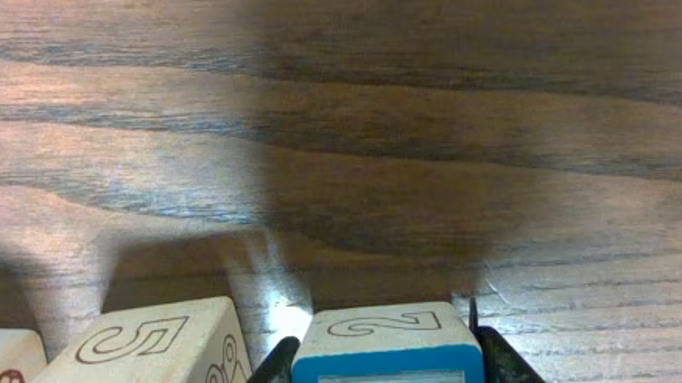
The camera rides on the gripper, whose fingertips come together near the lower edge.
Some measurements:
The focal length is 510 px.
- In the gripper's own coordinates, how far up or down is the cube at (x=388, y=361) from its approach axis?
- Just 13 mm up.
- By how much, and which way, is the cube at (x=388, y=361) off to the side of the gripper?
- Best guess: 2 mm right.
